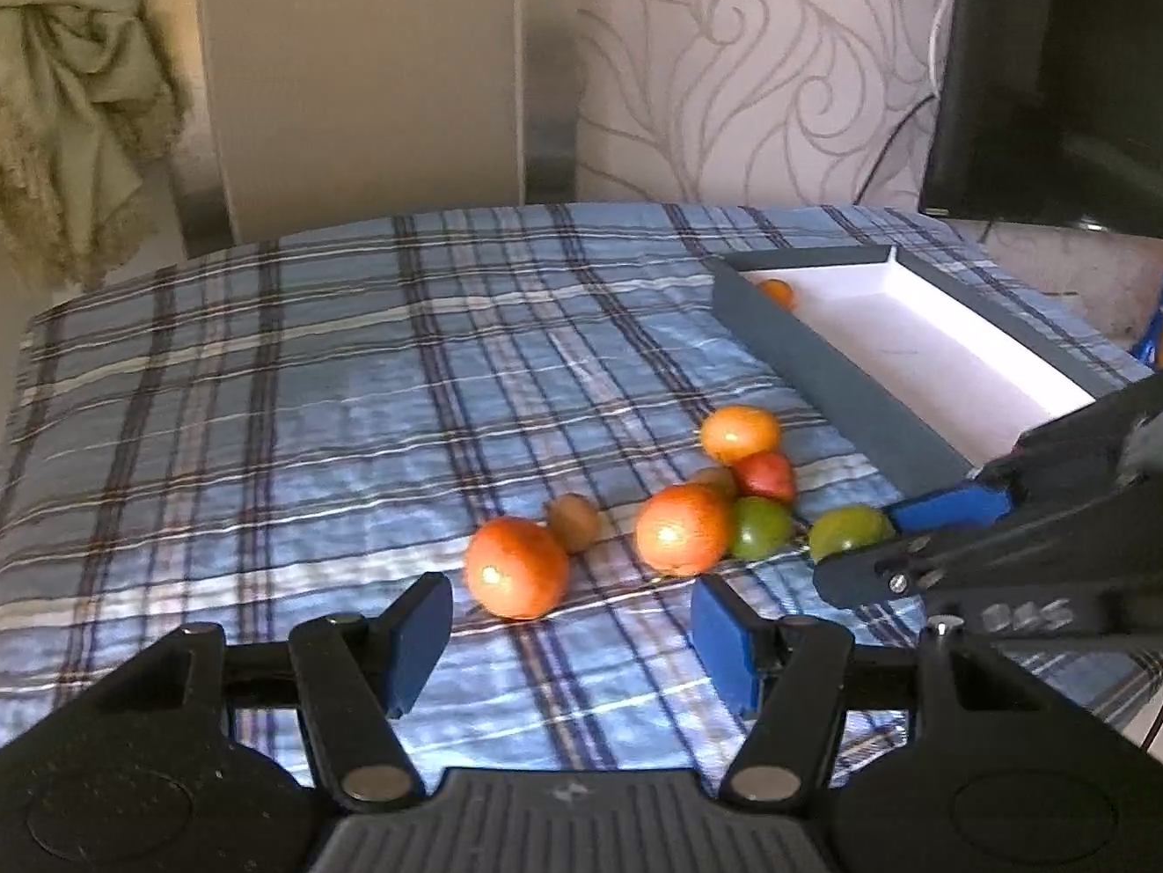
(1) Is the orange fruit at pixel (x=518, y=567) over 84 mm wide? Answer yes or no.
Solution: No
(2) In this wrist-camera shot, is the orange fruit at pixel (x=518, y=567) to the right or the left of the black TV?
Solution: Left
(3) Relative to the photo, should the black TV be pushed down or up so it arrives at the orange fruit at pixel (x=518, y=567)?
Solution: Down
(4) In camera depth, does carrying the orange fruit at pixel (x=518, y=567) to the black TV take it farther from the lens or closer to the lens?
Solution: Farther
